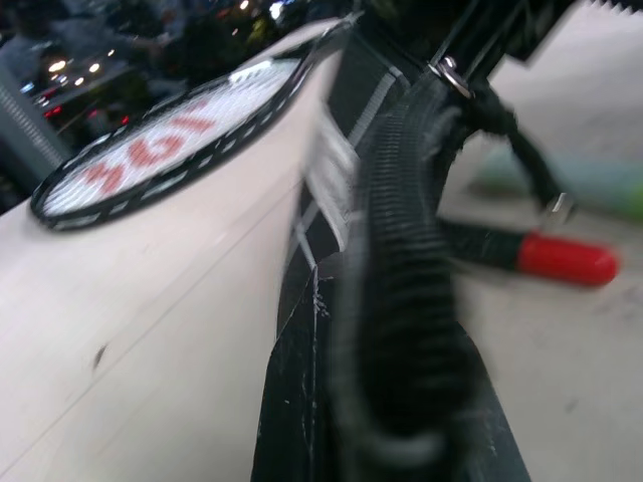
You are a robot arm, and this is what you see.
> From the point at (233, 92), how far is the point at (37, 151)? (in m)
Going straight from the point at (233, 92) to the point at (37, 151) covers 0.360 m.
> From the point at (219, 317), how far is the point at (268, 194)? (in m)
Going straight from the point at (219, 317) to the point at (268, 194) covers 0.118 m.
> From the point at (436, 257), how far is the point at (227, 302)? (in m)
Going straight from the point at (436, 257) to the point at (227, 302) covers 0.162 m.
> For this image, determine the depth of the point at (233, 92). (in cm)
Along the camera's viewing axis, the point at (233, 92) is 50.7 cm out.
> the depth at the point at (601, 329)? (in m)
The point at (601, 329) is at a depth of 0.134 m.
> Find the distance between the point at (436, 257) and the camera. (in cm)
Relative to the camera, the point at (436, 257) sits at a depth of 7.0 cm.
